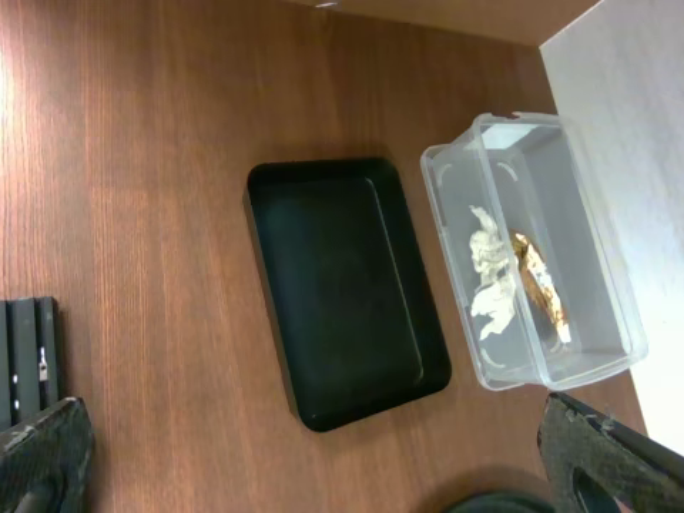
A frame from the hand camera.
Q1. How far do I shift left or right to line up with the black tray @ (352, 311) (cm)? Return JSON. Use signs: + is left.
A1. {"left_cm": -3.5}

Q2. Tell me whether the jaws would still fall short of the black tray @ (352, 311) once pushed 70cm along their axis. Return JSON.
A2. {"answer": false}

